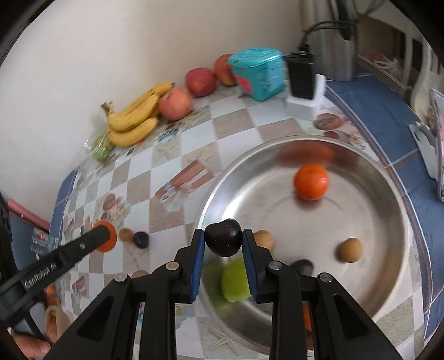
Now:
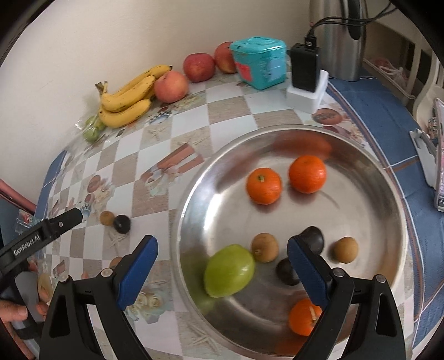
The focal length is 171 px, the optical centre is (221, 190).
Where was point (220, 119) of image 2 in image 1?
[226, 134]
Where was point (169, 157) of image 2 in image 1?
[181, 174]
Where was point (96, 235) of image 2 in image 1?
[116, 251]
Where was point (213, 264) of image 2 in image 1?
[229, 272]
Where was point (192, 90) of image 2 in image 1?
[196, 106]
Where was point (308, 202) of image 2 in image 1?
[313, 208]
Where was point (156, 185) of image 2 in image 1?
[171, 202]
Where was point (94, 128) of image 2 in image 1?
[103, 148]
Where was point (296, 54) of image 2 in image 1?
[292, 64]
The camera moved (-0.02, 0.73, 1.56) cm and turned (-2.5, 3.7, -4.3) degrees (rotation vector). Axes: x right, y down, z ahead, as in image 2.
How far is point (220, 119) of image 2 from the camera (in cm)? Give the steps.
In image 1: (226, 134)
Lens distortion: too large to triangulate
Depth ≈ 25.1 cm
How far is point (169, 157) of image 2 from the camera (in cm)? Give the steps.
In image 1: (181, 174)
Lens distortion: small
Without the rotation = (181, 174) rotated by (2.5, -3.7, 4.3) degrees = (171, 163)
Disparity in y = 163 − 157 = 6 px, too small to triangulate
Depth ≈ 24.6 cm
